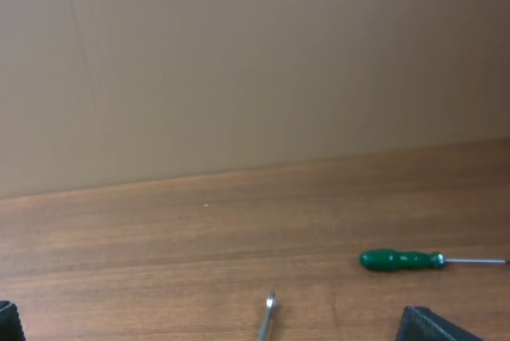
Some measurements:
With x counting up from the image's left edge, would assigning the metal shaft near (272, 296)'s x to the green screwdriver near (383, 260) by mistake give an x that is too large or too small? too small
Is the green screwdriver near (383, 260) the wrong answer to 'which is more to the left in this image, the green screwdriver near (383, 260) or the metal shaft near (272, 296)?' yes
